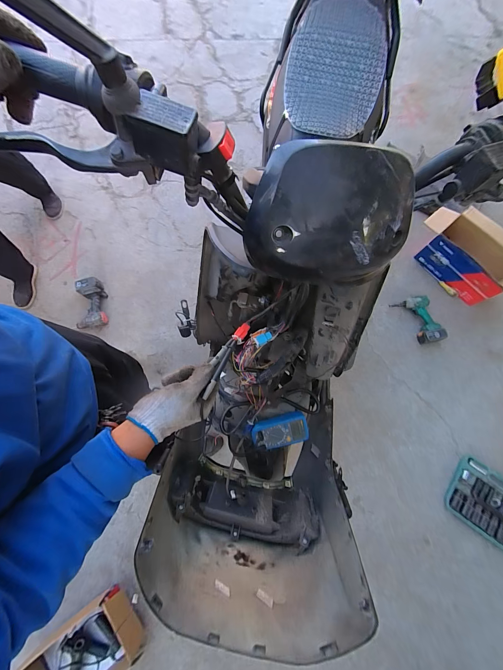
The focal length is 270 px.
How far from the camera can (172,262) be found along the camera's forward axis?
4.654 feet

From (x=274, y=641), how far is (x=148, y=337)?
1144mm

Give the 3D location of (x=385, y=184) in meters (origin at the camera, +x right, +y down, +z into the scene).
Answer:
(0.146, -0.165, 0.292)

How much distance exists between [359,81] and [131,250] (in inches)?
46.51

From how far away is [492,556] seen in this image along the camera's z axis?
3.459 ft

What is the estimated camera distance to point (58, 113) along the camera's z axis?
152.2 centimetres

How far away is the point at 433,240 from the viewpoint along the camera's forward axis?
1.299 meters

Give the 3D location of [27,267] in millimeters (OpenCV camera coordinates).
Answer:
(-1090, -331, 1304)

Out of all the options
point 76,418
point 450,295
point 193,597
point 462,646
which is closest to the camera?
point 76,418

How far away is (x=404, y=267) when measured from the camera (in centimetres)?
141.5

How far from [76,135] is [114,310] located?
45.21 inches

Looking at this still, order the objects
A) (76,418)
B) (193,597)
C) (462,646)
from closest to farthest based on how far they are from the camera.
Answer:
1. (76,418)
2. (193,597)
3. (462,646)

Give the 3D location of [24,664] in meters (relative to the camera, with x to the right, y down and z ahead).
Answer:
(-0.743, 1.076, 0.871)

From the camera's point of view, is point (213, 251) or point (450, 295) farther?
point (450, 295)

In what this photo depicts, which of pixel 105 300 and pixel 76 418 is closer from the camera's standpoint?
pixel 76 418

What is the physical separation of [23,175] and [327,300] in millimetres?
1471

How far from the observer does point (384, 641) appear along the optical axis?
957 mm

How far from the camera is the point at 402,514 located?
111.7 cm

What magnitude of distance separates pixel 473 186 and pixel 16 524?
0.663m

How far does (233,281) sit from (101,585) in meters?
1.283

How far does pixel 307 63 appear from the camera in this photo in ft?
2.499

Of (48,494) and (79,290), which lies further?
(79,290)

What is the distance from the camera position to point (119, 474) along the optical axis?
0.330 metres
